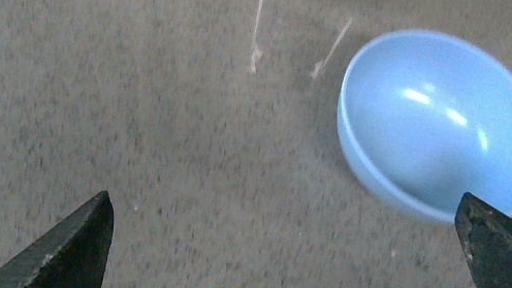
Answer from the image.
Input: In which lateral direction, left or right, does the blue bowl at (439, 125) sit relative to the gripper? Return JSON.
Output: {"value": "right"}
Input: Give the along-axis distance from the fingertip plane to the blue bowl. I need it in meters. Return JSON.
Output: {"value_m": 0.187}
